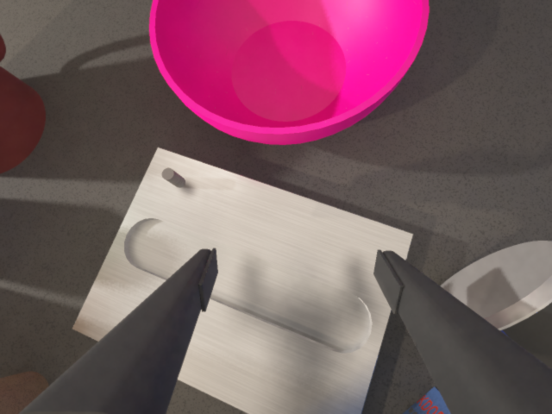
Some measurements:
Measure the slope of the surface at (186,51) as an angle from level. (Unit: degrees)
Approximately 59 degrees

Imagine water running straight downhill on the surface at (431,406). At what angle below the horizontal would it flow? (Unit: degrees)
Approximately 90 degrees

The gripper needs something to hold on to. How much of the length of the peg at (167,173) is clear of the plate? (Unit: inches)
Approximately 0.8 inches

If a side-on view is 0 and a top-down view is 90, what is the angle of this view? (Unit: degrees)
Approximately 77 degrees

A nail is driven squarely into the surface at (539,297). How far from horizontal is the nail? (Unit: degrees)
Approximately 45 degrees

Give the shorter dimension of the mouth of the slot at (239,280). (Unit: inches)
Approximately 1.4 inches

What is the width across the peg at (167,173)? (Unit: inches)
Approximately 0.3 inches

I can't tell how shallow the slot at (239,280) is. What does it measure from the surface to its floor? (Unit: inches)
Approximately 0.2 inches

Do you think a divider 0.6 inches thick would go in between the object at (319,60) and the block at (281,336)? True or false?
True

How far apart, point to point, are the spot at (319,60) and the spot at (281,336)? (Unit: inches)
Approximately 8.3 inches

